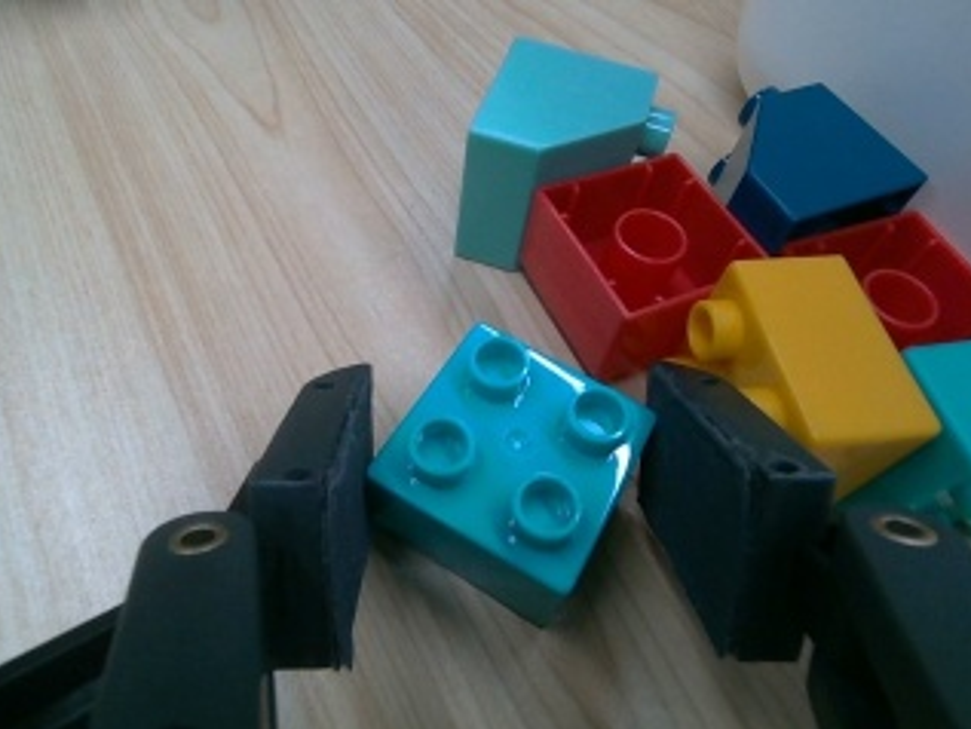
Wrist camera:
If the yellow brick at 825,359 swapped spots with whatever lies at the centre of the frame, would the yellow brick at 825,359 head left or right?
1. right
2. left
2

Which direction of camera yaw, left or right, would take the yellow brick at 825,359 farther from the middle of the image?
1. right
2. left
2

